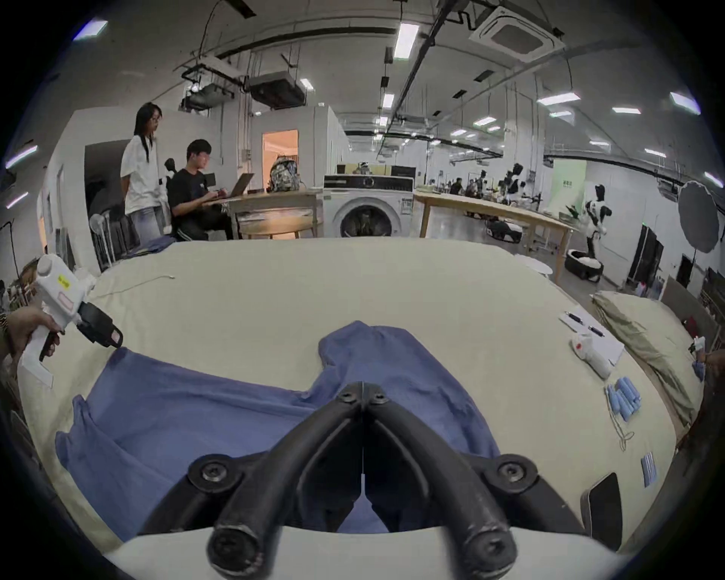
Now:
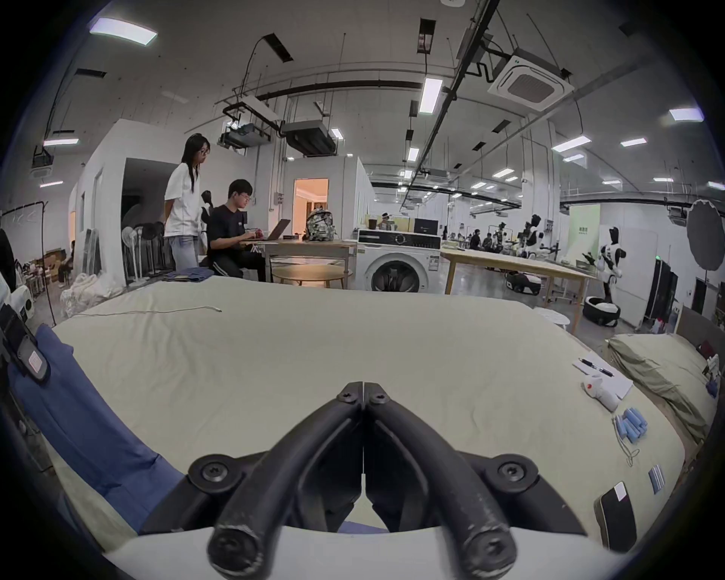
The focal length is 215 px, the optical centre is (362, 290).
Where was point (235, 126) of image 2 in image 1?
[195, 89]
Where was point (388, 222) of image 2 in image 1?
[363, 170]
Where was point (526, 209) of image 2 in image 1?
[508, 158]
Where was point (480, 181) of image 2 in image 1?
[461, 128]
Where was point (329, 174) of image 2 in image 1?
[298, 125]
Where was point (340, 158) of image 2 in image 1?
[309, 108]
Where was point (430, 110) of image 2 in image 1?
[406, 56]
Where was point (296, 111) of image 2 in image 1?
[260, 65]
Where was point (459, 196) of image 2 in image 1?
[438, 143]
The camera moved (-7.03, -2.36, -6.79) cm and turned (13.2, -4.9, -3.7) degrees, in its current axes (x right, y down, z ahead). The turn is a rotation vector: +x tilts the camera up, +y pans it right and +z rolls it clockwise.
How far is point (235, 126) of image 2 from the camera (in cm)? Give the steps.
Match in image 1: (195, 89)
Lens distortion: too large to triangulate
Depth: about 379.1 cm
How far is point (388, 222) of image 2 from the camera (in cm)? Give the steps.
Match in image 1: (363, 170)
Lens distortion: too large to triangulate
Depth: about 563.3 cm
